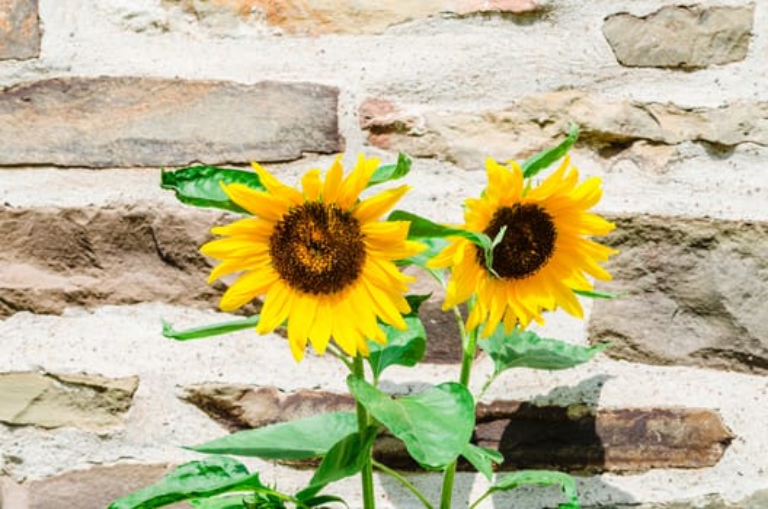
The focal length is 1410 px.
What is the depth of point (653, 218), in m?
1.31
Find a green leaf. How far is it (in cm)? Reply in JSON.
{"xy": [287, 438], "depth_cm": 114.1}
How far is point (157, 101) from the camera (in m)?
1.31
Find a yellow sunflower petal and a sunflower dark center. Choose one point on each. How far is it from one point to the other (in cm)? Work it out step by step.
Yellow sunflower petal: at (248, 288), depth ~ 105.3 cm
Sunflower dark center: at (317, 249), depth ~ 105.1 cm
Offset across the image ~ 6.0 cm
Depth offset = 105.3 - 105.1 = 0.2 cm
Total distance = sqrt(offset across the image**2 + depth offset**2) = sqrt(6.0**2 + 0.2**2) = 6.0 cm
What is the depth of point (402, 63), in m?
1.32
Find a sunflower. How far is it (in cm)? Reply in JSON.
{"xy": [317, 258], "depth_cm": 105.7}
